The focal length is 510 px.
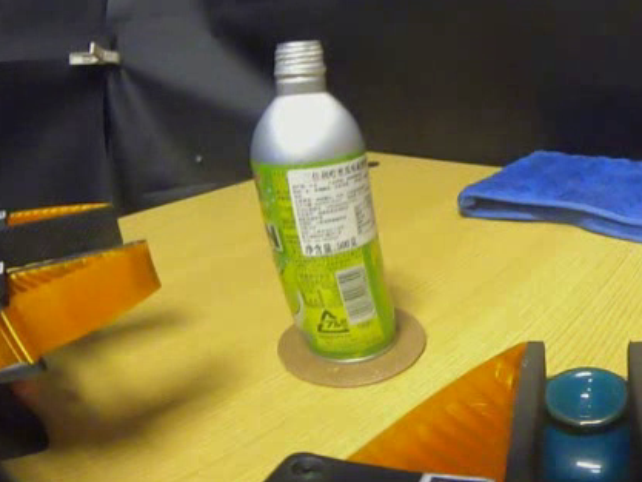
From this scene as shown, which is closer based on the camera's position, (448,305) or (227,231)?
(448,305)

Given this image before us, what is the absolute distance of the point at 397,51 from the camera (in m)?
0.63

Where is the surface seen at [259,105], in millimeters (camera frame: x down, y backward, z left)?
(-273, -921, 131)

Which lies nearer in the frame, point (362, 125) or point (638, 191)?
point (638, 191)

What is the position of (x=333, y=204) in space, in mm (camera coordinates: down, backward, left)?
(-21, -249, -7)

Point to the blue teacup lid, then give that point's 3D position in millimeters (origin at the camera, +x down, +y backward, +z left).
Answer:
(581, 413), at (50, -102, -55)

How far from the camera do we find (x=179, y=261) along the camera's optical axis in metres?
0.51

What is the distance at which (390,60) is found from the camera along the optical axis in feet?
2.13

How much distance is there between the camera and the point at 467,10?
514 millimetres

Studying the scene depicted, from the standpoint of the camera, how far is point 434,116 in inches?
25.55

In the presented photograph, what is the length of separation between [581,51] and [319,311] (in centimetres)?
42.5

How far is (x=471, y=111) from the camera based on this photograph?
1.963 feet

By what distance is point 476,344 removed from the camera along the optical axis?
29.6 cm

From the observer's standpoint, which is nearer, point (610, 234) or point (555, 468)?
point (555, 468)

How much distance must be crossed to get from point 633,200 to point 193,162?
2.724 feet

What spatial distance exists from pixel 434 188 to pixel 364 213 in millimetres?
363

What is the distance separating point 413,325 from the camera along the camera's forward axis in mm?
323

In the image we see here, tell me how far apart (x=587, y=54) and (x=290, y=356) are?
0.45m
